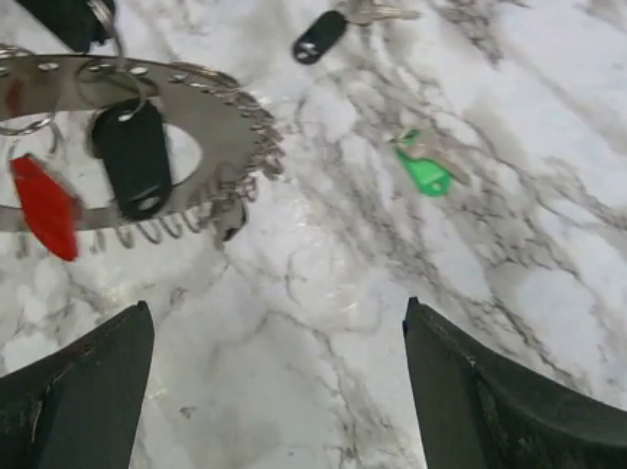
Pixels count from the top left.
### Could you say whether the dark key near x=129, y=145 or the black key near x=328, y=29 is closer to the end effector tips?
The dark key

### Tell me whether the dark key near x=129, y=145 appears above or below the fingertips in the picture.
Above

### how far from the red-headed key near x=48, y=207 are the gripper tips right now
About 8.0 cm

